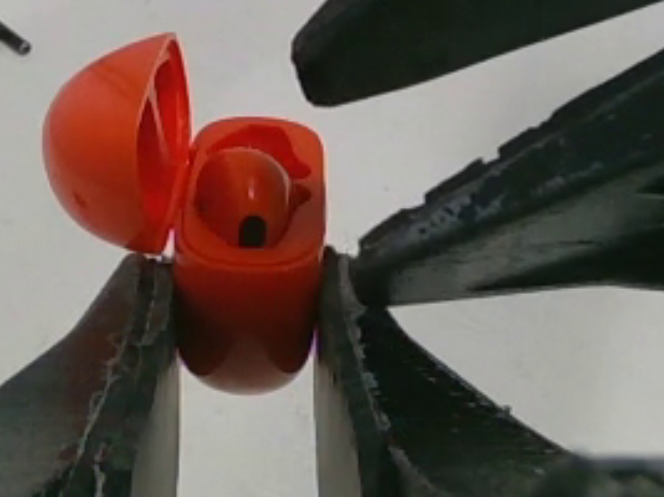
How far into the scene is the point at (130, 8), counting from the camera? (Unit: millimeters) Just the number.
503
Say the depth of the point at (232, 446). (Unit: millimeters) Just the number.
330
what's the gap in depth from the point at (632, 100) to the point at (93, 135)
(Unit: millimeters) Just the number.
34
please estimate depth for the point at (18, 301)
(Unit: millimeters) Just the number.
356
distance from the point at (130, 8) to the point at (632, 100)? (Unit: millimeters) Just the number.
448
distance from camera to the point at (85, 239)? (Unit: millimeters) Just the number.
382
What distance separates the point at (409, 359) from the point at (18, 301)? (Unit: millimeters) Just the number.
281
